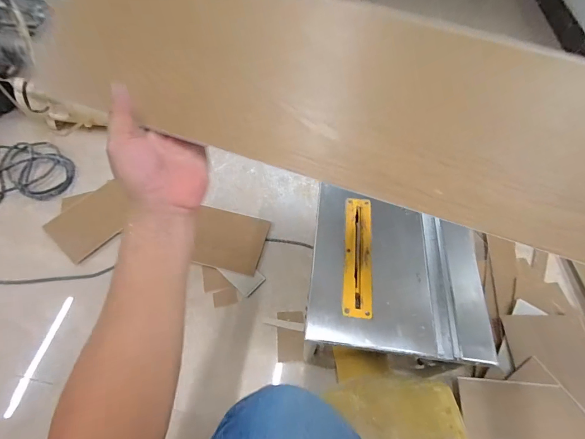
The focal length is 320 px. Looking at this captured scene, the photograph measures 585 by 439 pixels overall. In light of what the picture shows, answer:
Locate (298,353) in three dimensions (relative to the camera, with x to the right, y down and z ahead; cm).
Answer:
(1.4, 32.9, 77.3)

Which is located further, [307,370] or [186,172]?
[307,370]

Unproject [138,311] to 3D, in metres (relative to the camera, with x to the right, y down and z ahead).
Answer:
(-0.142, 0.085, 0.291)

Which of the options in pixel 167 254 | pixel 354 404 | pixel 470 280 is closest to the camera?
pixel 167 254

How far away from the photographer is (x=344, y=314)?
529 millimetres

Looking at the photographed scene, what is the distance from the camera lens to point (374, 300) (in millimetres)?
545

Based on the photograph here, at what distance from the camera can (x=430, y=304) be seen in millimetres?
539

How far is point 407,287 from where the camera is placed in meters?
0.558

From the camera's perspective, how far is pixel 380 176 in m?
0.742

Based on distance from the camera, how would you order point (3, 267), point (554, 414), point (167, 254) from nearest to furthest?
1. point (167, 254)
2. point (554, 414)
3. point (3, 267)

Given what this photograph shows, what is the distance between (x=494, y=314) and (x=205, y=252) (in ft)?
2.516

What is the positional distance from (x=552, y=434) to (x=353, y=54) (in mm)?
894

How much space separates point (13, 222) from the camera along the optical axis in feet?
3.250

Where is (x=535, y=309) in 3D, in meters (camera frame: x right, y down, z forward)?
(0.598, 0.222, 0.778)

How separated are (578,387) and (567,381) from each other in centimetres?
2.0

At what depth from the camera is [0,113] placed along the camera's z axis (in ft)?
3.997

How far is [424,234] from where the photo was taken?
616mm

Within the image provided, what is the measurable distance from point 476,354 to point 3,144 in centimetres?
160.1

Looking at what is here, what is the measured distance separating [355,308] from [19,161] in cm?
125.2

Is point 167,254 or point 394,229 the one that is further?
point 394,229

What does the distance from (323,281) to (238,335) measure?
1.143 ft

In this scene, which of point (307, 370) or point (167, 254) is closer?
point (167, 254)

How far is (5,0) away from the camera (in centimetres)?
84.7
